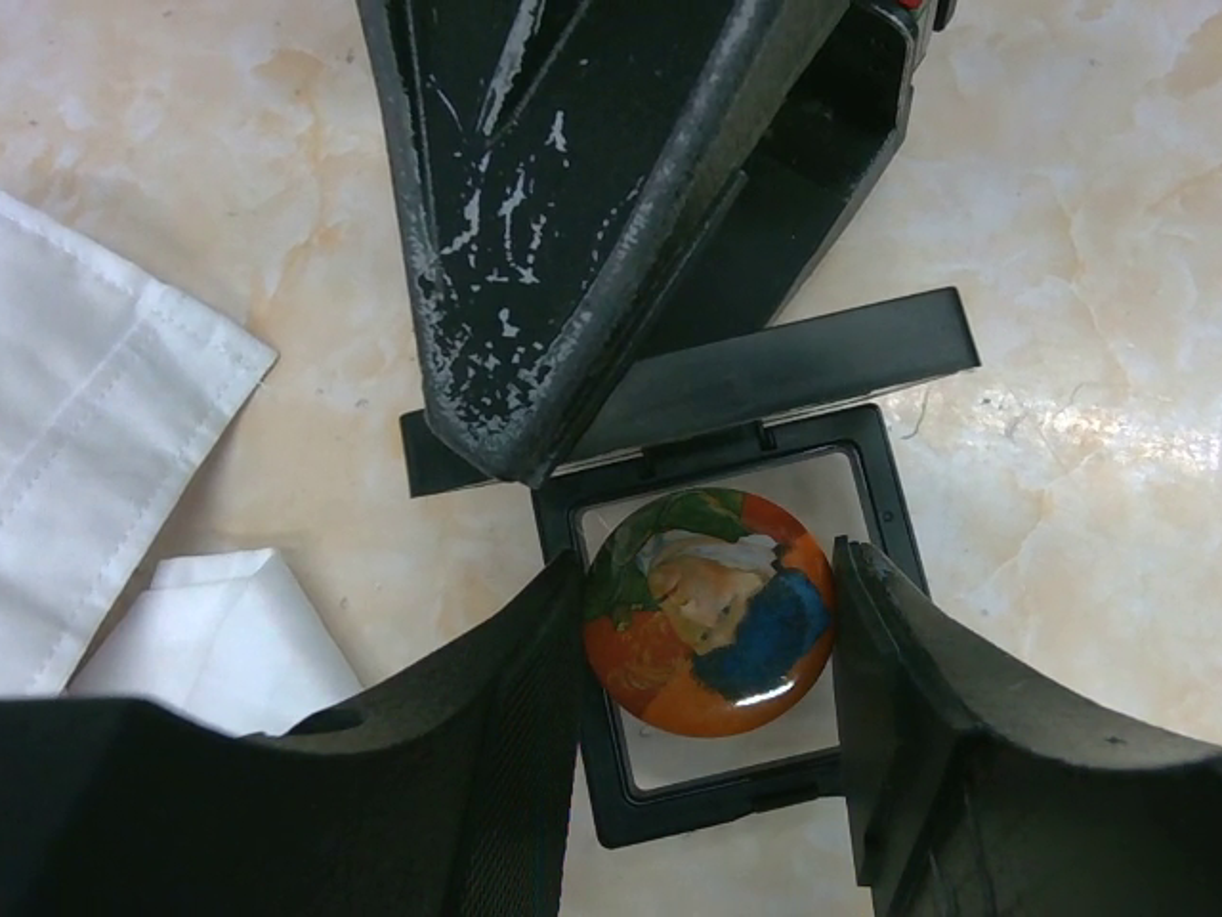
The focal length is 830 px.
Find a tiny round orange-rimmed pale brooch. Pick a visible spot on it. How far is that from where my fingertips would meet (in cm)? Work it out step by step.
Where the fingertips would meet: at (721, 566), depth ~ 14.9 cm
Tiny round orange-rimmed pale brooch: at (711, 572), depth ~ 13.7 cm
Ahead = object depth - fingertip depth = 13.7 - 14.9 = -1.2 cm
Right of the fingertips ~ -0.2 cm
Down from the fingertips ~ -0.1 cm
Distance = sqrt(ahead**2 + right**2 + down**2) = sqrt((-1.2)**2 + (-0.2)**2 + (-0.1)**2) = 1.2 cm
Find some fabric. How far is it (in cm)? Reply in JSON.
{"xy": [81, 377], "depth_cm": 17.7}
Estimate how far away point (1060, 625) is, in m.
0.171
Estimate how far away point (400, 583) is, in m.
0.189
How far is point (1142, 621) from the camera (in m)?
0.170
